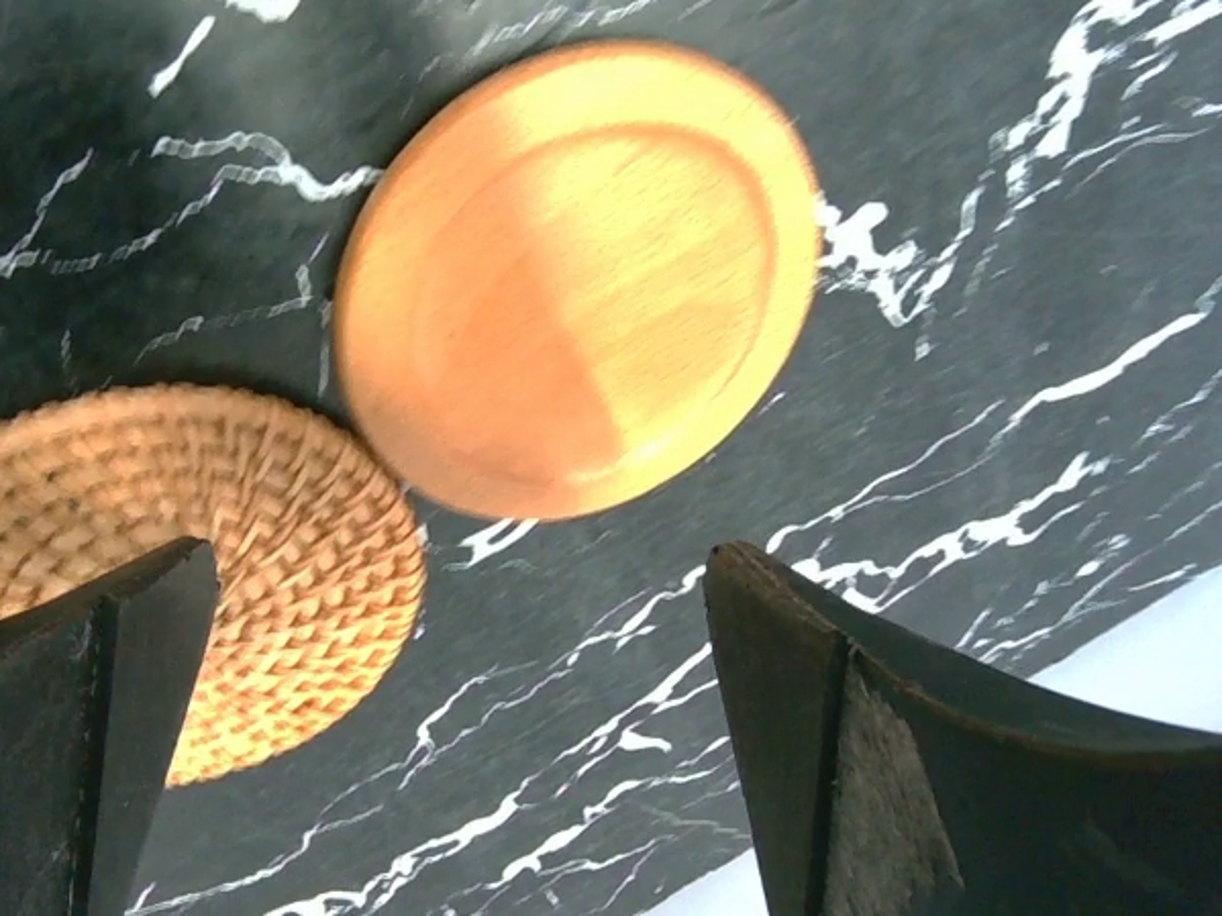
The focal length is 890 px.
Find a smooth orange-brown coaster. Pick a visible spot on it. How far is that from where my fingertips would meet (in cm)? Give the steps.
Where the fingertips would meet: at (452, 554), depth ≈ 14.9 cm
Smooth orange-brown coaster: at (578, 268), depth ≈ 14.8 cm
Forward = object depth − fingertip depth = 14.8 − 14.9 = -0.1 cm
Right of the fingertips ≈ 2.1 cm
Down from the fingertips ≈ -4.8 cm
Distance = √(forward² + right² + down²) = √((-0.1)² + 2.1² + (-4.8)²) = 5.2 cm
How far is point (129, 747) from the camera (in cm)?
11.5
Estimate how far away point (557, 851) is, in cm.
28.1
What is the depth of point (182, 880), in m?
0.223
